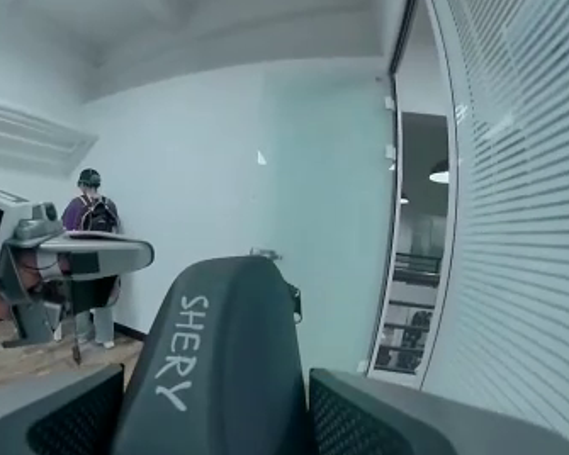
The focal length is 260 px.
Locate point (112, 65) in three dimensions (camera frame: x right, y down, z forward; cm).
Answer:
(-176.6, -186.5, 216.8)

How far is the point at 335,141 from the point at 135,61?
2.179 metres

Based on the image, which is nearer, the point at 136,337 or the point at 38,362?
the point at 38,362

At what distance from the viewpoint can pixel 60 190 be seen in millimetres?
2148

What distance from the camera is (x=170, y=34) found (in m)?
2.043

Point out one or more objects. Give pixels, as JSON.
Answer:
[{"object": "glasses case", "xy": [216, 450]}]

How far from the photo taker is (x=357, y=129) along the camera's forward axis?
168.6 cm

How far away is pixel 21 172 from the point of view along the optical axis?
1670mm

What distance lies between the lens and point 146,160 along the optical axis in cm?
201.4

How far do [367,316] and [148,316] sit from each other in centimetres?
178.7

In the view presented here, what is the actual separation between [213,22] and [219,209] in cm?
175.5

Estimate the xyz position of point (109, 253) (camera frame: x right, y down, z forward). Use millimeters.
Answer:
(-144, 21, 180)

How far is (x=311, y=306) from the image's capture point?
5.632 feet

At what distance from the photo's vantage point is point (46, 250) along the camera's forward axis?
149mm

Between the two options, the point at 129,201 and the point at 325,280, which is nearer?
the point at 325,280

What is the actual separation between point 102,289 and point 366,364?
182.1 centimetres

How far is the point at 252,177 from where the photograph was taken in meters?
1.825
